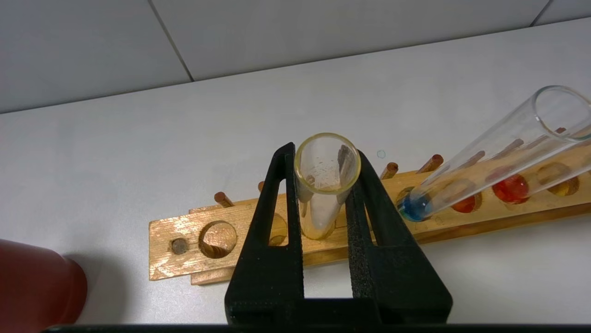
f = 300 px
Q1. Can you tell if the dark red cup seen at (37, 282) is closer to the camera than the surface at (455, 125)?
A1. yep

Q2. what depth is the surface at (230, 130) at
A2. 31.5 cm

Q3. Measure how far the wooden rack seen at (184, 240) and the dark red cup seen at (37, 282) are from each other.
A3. 11.1 cm

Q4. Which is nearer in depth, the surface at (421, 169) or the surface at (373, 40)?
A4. the surface at (421, 169)

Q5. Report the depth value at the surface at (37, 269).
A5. 19.9 cm

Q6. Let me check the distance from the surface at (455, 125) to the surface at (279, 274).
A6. 28.9 cm

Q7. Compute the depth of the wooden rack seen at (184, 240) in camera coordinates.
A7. 18.1 cm

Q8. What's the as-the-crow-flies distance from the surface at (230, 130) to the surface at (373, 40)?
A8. 19.0 cm

